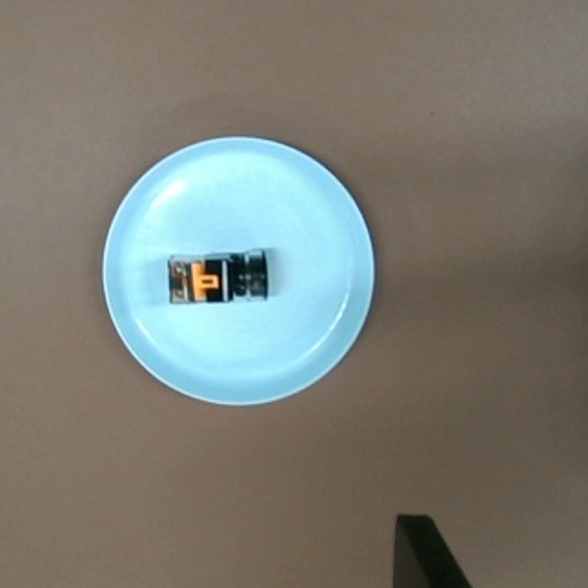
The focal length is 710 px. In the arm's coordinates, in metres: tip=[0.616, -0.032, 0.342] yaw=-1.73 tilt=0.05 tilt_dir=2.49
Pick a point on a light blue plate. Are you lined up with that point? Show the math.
Light blue plate: pixel (223, 195)
Spot straight below the gripper: (228, 311)
Gap right in the image ~ -0.002 m
Gap up in the image ~ 0.081 m
Image right, in the arm's axes = (cos(yaw), sin(yaw)) = (cos(-1.73), sin(-1.73)) = (-0.159, -0.987)
Image up, in the arm's axes = (-sin(yaw), cos(yaw)) = (0.987, -0.159)
Move = gap right * image right + gap up * image up = -0.002 * (-0.159, -0.987) + 0.081 * (0.987, -0.159) = (0.080, -0.011) m
New position = tip + move = (0.616, -0.032) + (0.080, -0.011) = (0.696, -0.043) m
Distance to move = sqrt(0.080**2 + (-0.011)**2) = 0.081 m
Lined up (within 0.02 m)? 0.081 >= 0.02, so no
